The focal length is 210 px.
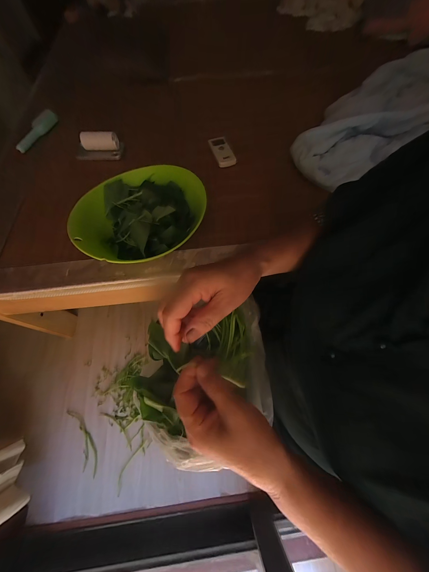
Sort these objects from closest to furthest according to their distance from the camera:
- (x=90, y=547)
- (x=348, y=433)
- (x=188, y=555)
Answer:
1. (x=348, y=433)
2. (x=188, y=555)
3. (x=90, y=547)

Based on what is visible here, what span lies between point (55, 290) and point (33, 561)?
80.2 centimetres

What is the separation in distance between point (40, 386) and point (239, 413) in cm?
115.4

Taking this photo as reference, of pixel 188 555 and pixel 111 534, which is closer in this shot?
pixel 188 555

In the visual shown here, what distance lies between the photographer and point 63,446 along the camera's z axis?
2.612ft

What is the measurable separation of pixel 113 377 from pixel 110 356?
8.3 cm

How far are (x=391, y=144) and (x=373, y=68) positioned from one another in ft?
4.63

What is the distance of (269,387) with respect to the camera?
349 mm

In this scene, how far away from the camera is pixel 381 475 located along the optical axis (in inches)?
7.09

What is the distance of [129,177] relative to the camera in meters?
0.51

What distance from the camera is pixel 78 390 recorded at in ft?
2.72

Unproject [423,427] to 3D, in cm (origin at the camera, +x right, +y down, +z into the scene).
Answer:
(17.5, 11.9, 17.2)

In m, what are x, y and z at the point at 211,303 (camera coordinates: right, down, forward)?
(-0.003, 0.019, 0.214)

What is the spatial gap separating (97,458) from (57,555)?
23.9cm

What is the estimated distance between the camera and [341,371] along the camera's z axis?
9.27 inches

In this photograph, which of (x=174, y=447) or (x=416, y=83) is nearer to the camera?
(x=174, y=447)

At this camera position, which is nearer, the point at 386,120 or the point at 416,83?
the point at 386,120

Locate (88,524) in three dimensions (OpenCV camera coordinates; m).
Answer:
(-0.403, 0.762, 0.657)

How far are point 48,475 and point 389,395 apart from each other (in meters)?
1.07

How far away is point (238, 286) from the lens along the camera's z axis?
0.732 ft

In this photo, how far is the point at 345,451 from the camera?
0.21 m

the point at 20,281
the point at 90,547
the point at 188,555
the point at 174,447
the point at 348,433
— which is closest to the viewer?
the point at 348,433

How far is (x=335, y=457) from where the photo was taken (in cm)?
21.7
